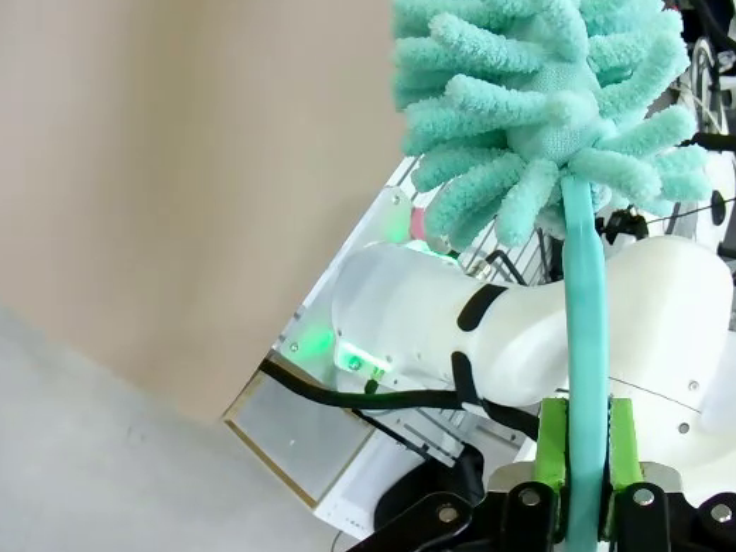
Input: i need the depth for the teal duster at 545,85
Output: 12.4 cm
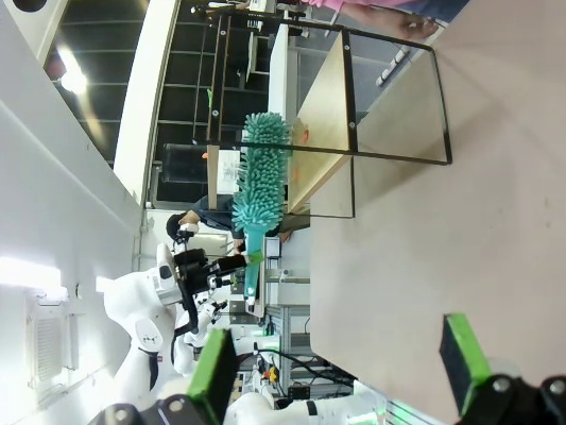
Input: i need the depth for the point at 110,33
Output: 562.0 cm
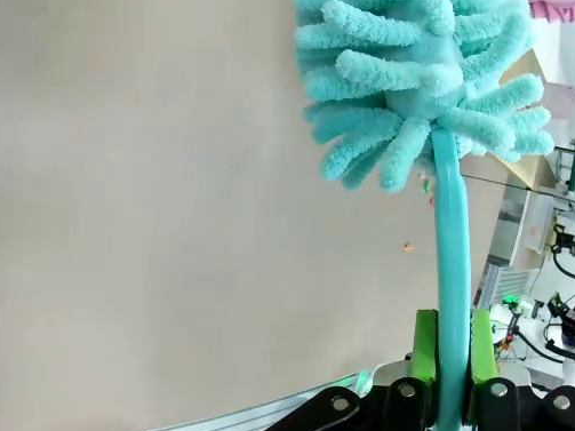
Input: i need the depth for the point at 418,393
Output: 9.5 cm
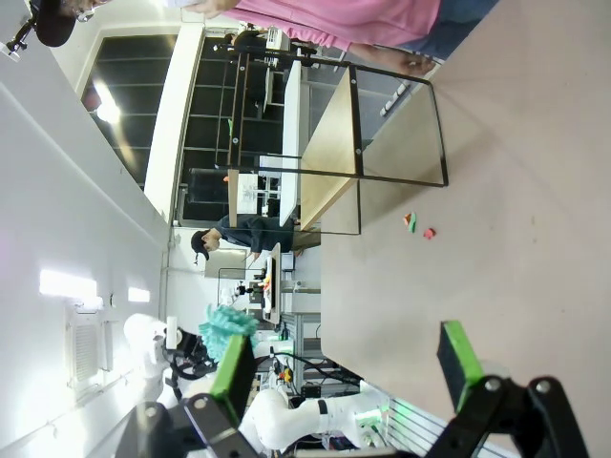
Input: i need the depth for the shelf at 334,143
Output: 58.4 cm
